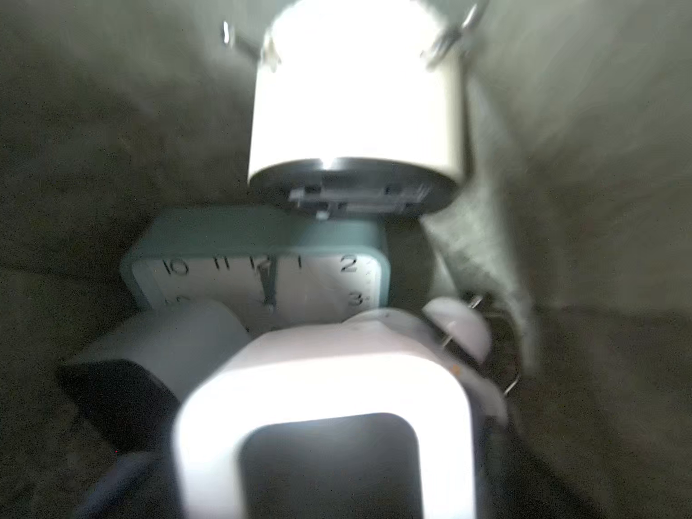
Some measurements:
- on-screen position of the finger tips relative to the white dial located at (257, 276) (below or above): Below.
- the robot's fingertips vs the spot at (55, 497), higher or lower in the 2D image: Higher.
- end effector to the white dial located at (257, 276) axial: 8.6 cm.
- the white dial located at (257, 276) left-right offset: 4.9 cm to the left.
